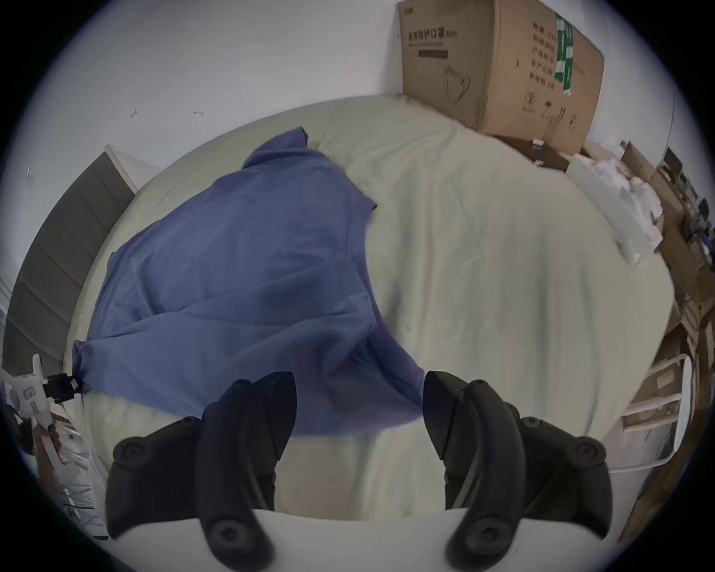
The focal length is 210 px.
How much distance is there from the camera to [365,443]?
118mm

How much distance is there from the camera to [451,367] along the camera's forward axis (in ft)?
0.45

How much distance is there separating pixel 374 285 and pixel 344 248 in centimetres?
7.6

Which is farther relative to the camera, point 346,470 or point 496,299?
point 496,299

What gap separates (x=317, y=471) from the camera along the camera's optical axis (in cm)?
10.9

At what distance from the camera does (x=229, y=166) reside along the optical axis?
385mm

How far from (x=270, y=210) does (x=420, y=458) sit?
0.35 meters

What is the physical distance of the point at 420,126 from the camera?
388mm

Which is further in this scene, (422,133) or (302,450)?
(422,133)

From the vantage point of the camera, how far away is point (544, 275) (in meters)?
0.17

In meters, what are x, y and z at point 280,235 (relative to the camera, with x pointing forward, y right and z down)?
(0.266, -0.103, -0.067)

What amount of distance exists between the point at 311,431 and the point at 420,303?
0.13 m

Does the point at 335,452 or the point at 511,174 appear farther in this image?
the point at 511,174

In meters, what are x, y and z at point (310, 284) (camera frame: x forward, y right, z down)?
(0.218, -0.049, -0.002)

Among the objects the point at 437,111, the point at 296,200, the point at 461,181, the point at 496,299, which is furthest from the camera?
the point at 437,111

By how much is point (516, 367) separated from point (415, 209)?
0.19 metres

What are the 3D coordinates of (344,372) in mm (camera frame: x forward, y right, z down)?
(175, -11, 76)

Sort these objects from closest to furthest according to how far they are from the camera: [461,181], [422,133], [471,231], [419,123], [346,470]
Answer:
[346,470] < [471,231] < [461,181] < [422,133] < [419,123]

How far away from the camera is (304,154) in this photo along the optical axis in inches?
11.55

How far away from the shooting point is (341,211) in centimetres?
27.8

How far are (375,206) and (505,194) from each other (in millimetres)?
194

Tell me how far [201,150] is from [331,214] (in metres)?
0.82

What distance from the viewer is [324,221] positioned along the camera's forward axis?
0.27 meters
